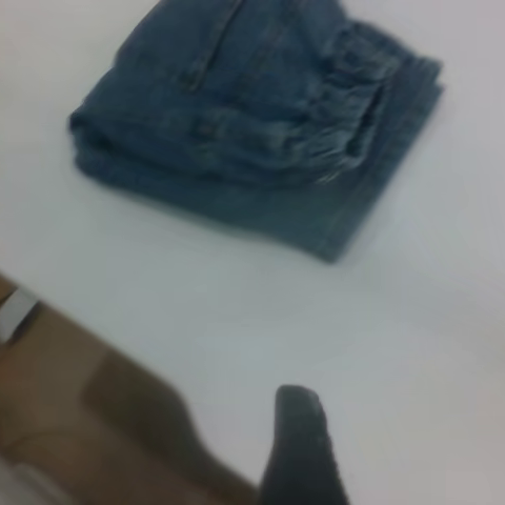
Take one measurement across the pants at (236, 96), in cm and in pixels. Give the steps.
Physical span ≈ 27.2 cm
Edge pixels: (117, 55), (403, 155)
Span in the image = √((403 − 117)² + (155 − 55)²) = 303 px
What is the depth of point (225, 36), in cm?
56.3
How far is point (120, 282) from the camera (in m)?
0.52
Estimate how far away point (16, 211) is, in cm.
56.0
